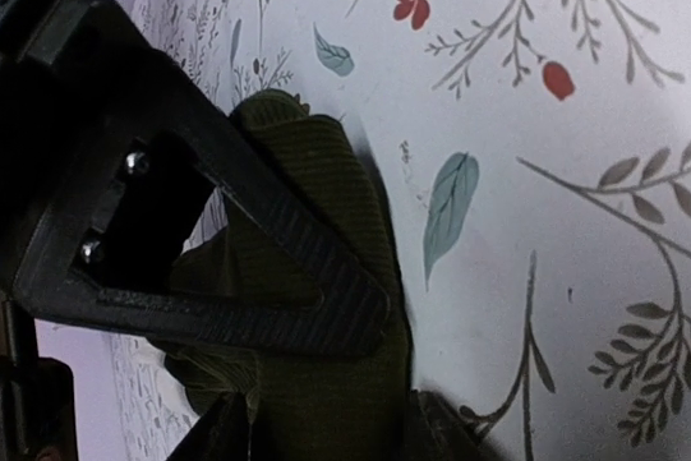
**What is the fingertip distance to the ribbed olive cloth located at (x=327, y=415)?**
Roughly 0.4 cm.

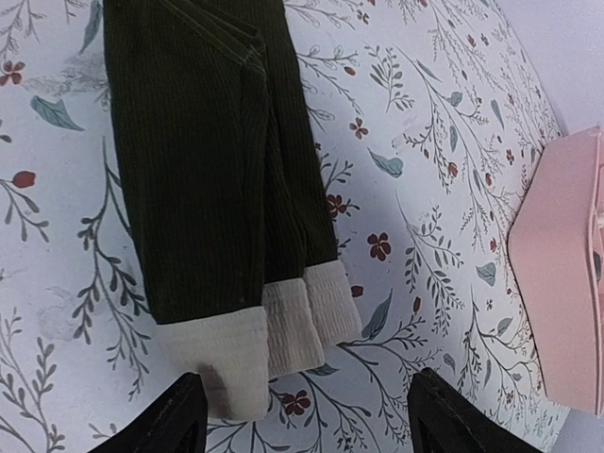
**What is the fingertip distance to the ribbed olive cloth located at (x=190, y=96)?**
Roughly 11.5 cm.

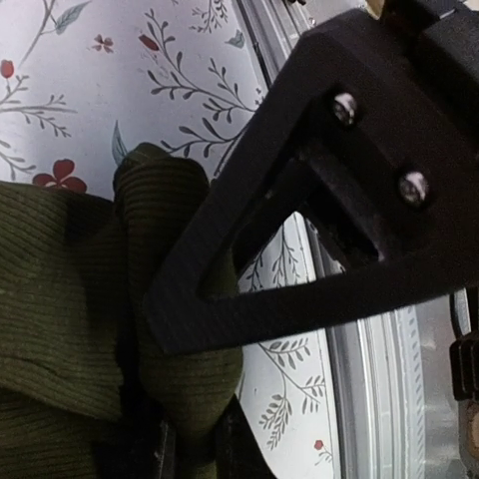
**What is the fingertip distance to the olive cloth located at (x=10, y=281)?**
Roughly 6.4 cm.

